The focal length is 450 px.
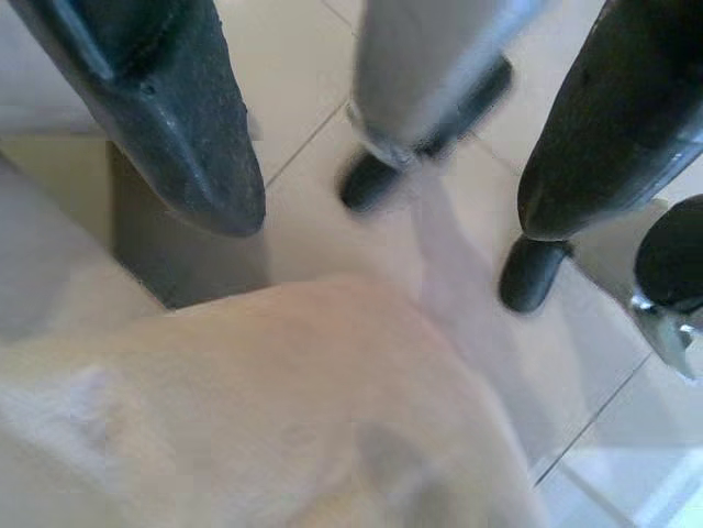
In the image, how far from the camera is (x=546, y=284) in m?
0.64

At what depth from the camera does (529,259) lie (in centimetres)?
62.8

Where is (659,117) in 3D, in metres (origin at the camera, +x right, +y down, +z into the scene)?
(0.042, -0.019, 0.060)

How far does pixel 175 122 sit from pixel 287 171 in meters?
0.62

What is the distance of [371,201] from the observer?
63.8 centimetres

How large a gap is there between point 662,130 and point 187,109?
66mm

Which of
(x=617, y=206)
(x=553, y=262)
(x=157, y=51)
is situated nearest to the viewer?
(x=157, y=51)

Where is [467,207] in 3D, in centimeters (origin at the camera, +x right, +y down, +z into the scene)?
(16.7, -7.5, 64.7)

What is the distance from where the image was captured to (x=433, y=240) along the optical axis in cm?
64.8

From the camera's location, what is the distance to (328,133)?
65.9 cm

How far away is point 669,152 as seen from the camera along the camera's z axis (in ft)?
0.21

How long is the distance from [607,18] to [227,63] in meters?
0.06

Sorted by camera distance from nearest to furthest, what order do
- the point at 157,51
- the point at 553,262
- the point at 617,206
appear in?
the point at 157,51 → the point at 617,206 → the point at 553,262

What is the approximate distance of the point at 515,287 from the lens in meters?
0.64

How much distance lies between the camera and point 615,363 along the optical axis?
0.64m

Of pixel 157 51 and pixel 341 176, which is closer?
pixel 157 51

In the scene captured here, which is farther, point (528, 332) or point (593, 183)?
point (528, 332)

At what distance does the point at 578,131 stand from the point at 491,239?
1.954ft

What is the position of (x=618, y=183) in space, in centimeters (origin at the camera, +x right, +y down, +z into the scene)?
(4.3, -1.2, 7.1)

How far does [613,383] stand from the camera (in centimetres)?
64.2

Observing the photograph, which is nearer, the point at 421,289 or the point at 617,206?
the point at 617,206
